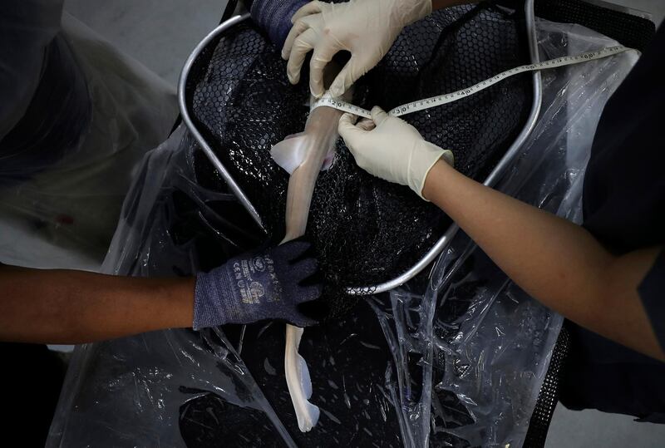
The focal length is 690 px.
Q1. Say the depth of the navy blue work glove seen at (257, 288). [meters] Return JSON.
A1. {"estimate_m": 0.957}

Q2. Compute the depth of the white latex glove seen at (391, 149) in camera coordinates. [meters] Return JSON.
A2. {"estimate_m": 0.964}

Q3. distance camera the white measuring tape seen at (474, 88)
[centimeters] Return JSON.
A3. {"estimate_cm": 102.8}

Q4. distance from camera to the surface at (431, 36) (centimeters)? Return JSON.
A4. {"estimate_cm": 108.4}

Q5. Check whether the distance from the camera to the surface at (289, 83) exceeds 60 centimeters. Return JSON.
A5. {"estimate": true}

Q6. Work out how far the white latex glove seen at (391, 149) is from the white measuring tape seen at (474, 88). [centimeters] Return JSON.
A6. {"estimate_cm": 17.5}

